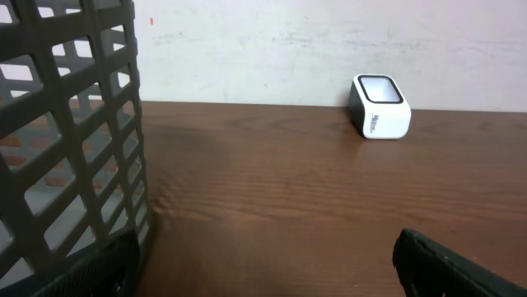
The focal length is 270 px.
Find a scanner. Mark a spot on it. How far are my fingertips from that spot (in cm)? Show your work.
Where the fingertips would meet: at (262, 243), depth ≈ 9.5 cm
Scanner: at (380, 108), depth ≈ 45.7 cm
Forward = object depth − fingertip depth = 45.7 − 9.5 = 36.2 cm
Right of the fingertips ≈ 19.9 cm
Down from the fingertips ≈ -10.3 cm
Distance = √(forward² + right² + down²) = √(36.2² + 19.9² + (-10.3)²) = 42.6 cm
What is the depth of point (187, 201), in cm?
33.2
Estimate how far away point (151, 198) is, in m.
0.34
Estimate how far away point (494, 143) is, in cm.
49.2
